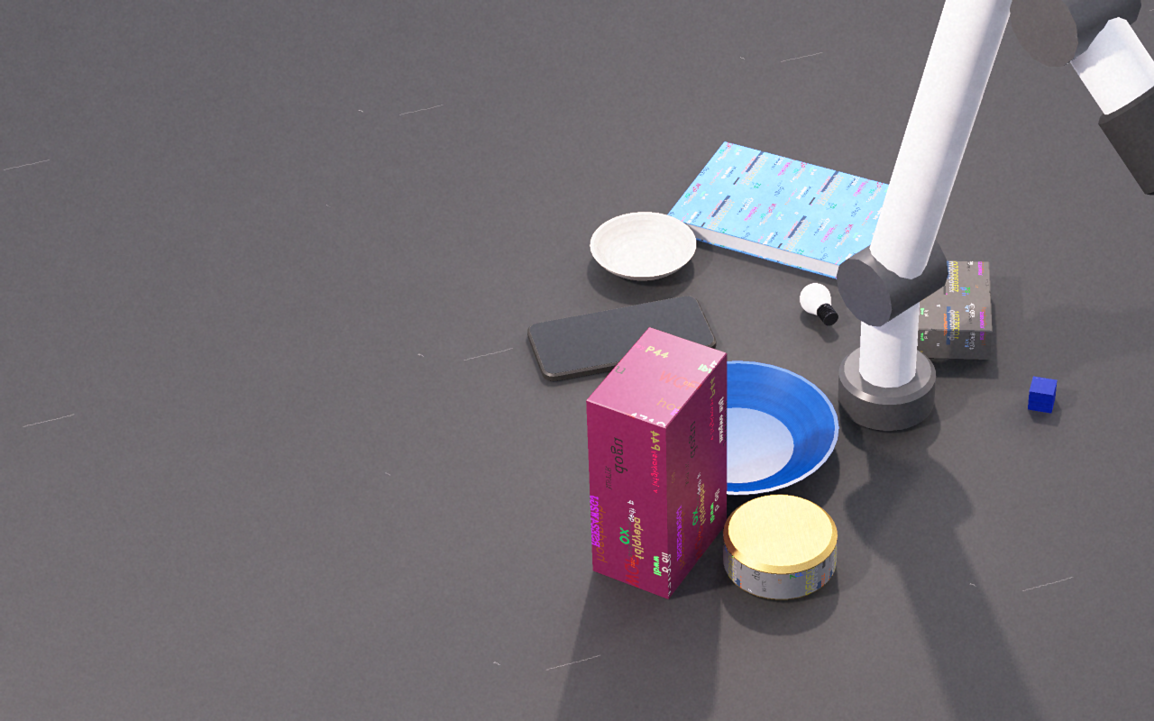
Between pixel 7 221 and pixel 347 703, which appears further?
pixel 7 221

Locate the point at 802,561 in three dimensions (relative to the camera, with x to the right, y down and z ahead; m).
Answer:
(0.166, 0.148, 2.101)

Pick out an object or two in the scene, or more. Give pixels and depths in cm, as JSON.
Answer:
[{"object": "bowl", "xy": [643, 245], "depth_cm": 244.8}, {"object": "box", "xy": [657, 461], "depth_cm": 204.0}]

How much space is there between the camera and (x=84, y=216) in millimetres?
2512

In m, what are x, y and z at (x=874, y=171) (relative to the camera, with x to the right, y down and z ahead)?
(0.263, -0.167, 2.527)

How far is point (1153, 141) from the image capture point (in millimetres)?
1860

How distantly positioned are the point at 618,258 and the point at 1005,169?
1.190 feet

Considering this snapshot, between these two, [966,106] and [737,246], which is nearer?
[966,106]

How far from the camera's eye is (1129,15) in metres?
1.88

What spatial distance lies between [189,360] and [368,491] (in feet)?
0.75

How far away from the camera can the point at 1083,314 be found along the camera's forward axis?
2364 mm

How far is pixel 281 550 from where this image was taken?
7.146 ft

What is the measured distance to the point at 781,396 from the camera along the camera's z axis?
7.473 feet

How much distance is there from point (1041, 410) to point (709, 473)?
0.32m

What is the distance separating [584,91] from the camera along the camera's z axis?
103.79 inches

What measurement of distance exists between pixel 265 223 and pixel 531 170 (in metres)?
0.24

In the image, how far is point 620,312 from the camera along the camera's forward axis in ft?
7.79

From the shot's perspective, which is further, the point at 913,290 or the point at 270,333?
the point at 270,333
